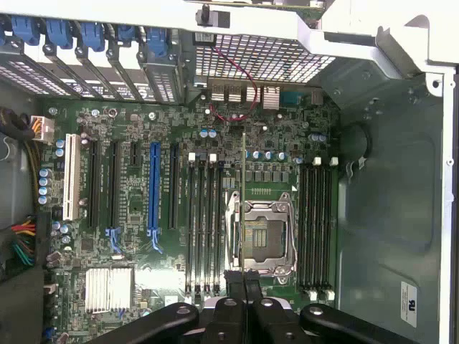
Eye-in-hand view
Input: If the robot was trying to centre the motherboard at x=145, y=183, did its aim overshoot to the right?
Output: yes
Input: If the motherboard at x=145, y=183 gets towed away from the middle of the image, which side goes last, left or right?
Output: right
